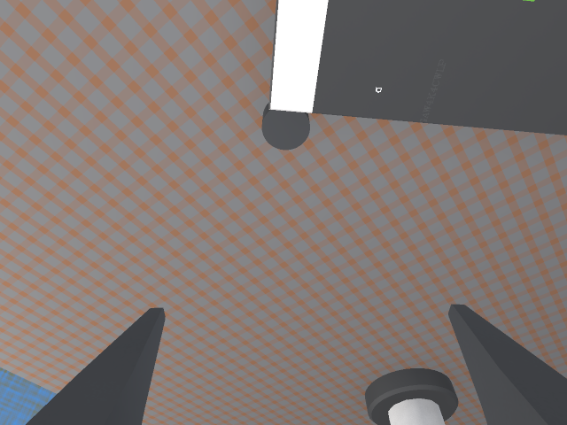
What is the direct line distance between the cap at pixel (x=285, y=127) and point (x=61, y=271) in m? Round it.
0.21 m
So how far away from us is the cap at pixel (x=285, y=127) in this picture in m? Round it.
0.21 m
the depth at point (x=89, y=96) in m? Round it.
0.21 m
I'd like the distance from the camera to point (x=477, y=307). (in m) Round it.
0.32 m
